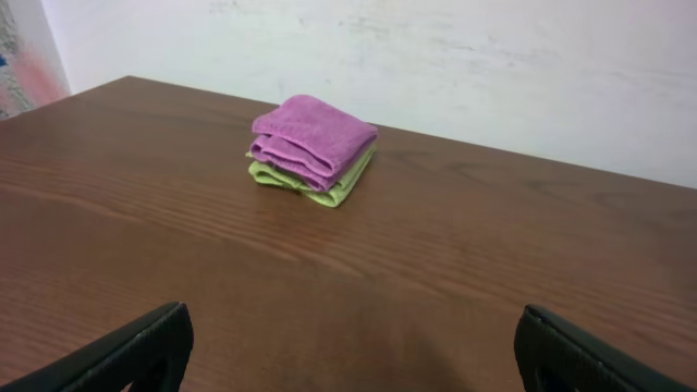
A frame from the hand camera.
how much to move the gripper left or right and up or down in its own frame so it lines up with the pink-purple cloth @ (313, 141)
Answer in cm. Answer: 4.2 centimeters to the left and 4.2 centimeters down.
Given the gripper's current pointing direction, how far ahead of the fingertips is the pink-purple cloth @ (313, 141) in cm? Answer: Approximately 29.9 centimeters.
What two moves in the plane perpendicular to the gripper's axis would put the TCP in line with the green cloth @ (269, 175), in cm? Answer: 9.6 centimeters to the left and 8.8 centimeters down.
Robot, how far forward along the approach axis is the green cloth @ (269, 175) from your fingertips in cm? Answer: Approximately 31.0 centimeters.
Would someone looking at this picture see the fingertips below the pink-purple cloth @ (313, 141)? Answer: Yes.
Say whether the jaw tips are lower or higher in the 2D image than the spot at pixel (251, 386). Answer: Higher.
